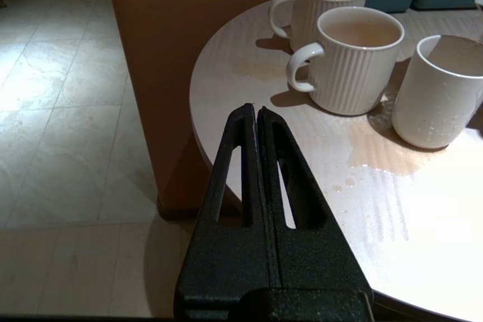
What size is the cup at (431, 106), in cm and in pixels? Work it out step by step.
True span ≈ 12.0 cm
Endpoints: (410, 143), (470, 40)
Span in pixels = √((470 − 410)² + (143 − 40)²) = 119 px
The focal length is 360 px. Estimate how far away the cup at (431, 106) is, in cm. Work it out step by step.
Distance from the camera = focal length × true span ÷ span in pixels = 360 × 12.0 ÷ 119 = 36.3 cm
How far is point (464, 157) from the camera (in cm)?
38.4
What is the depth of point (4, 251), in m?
1.157
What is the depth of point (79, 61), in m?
1.878
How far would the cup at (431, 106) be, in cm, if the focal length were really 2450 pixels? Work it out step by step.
Distance from the camera = focal length × true span ÷ span in pixels = 2450 × 12.0 ÷ 119 = 247.1 cm
